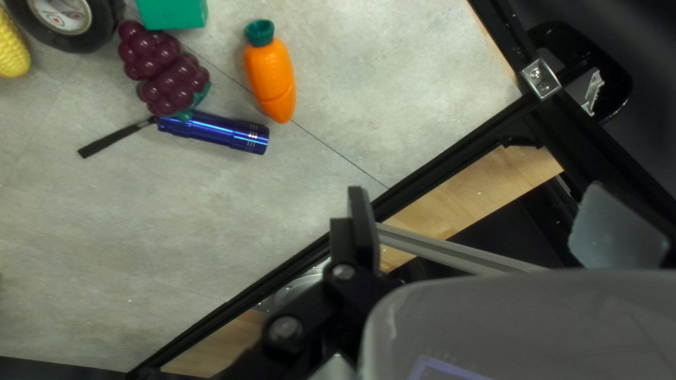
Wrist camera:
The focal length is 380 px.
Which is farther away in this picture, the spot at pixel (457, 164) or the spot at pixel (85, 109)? the spot at pixel (457, 164)
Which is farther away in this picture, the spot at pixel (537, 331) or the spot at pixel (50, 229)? the spot at pixel (50, 229)
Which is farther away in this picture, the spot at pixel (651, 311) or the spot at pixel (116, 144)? the spot at pixel (116, 144)
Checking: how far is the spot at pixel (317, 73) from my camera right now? 12.1 in
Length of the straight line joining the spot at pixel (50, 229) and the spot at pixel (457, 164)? 16.8 in
